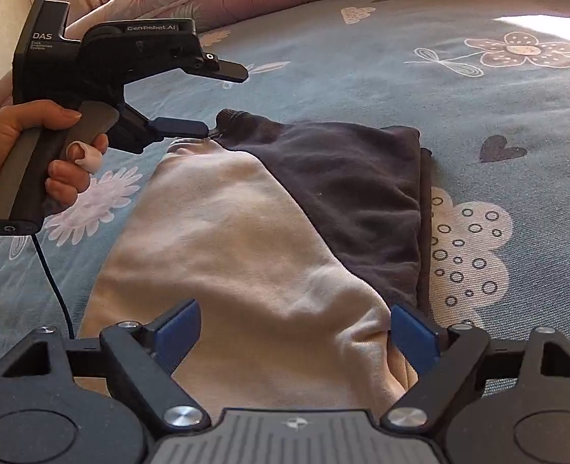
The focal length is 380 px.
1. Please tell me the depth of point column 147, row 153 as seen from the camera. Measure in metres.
0.47 m
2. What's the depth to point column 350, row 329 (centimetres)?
18 cm
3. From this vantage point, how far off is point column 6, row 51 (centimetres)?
174 cm
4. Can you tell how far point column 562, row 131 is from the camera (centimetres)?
26 cm
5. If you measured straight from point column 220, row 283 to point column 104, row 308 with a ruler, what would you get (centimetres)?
9 cm
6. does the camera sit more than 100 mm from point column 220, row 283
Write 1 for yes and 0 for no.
1
